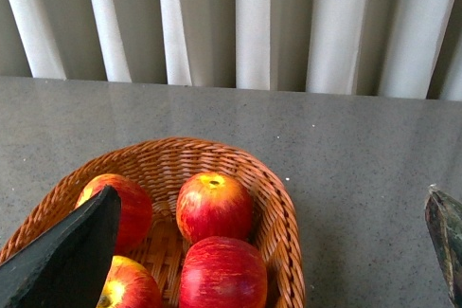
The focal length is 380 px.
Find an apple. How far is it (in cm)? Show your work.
Position in the image: (223, 273)
Edges: (180, 289), (266, 289)
Span in the image = 266 - 180 = 86 px
True span ≈ 6.1 cm
Distance = focal length × true span / span in the image = 380 × 6.1 / 86 = 27.0 cm
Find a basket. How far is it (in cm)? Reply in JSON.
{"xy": [161, 164], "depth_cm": 43.1}
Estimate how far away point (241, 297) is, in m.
0.25
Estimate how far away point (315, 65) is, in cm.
68.0
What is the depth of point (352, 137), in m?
0.57
